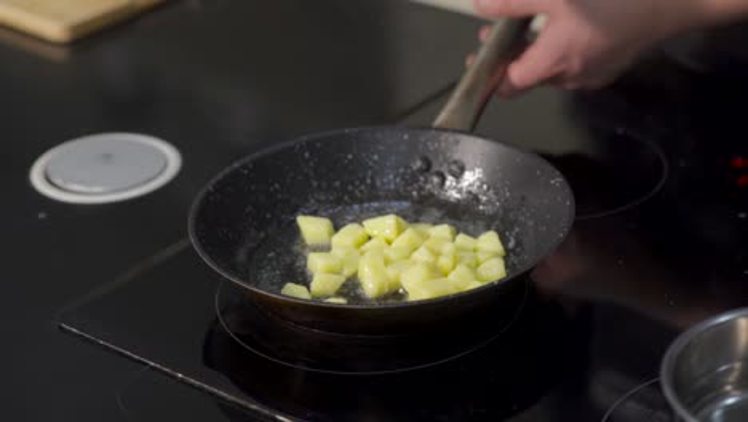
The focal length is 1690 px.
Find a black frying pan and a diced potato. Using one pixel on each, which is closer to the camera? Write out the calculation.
Black frying pan: at (377, 187), depth ≈ 128.0 cm
Diced potato: at (429, 290), depth ≈ 112.4 cm
Comparison: 112.4 < 128.0
Answer: diced potato
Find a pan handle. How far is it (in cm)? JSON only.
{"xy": [483, 75], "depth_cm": 130.6}
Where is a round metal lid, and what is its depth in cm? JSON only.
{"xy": [104, 168], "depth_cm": 137.8}
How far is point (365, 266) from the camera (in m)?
1.163
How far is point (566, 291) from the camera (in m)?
1.173
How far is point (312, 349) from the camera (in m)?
1.118
